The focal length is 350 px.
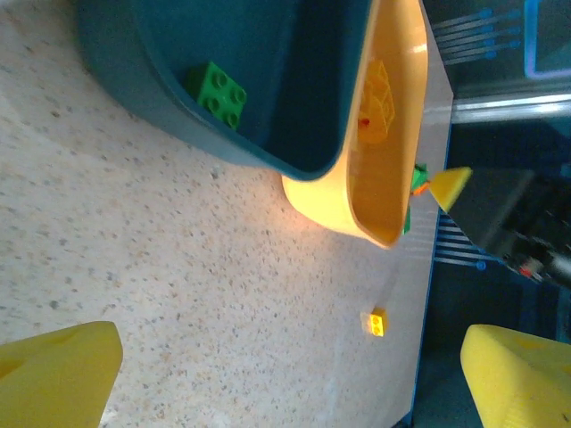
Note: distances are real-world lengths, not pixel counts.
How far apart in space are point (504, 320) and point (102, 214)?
0.782 metres

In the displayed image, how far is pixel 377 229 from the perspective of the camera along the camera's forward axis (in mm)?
348

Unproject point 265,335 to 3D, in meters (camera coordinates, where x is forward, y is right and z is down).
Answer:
(0.288, -0.017, 0.102)

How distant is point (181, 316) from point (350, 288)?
0.247 meters

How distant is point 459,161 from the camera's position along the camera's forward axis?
0.825m

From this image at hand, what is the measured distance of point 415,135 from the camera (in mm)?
368

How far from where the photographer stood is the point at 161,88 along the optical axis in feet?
0.412

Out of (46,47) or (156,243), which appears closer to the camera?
(46,47)

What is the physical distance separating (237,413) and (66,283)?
17.4 centimetres

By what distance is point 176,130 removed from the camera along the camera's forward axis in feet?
0.559

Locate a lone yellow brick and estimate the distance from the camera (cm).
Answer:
(375, 322), 47.9 cm

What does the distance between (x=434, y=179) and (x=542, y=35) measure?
0.535 metres

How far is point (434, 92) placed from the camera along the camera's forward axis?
2.194 ft

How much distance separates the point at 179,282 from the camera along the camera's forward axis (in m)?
0.214

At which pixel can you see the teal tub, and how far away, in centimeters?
[134, 71], 12.9 centimeters

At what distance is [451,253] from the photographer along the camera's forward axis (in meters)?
0.784

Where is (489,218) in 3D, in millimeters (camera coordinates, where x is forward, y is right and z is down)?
(236, 140, 3)

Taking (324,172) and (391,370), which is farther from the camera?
(391,370)

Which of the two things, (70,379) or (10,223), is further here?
(10,223)
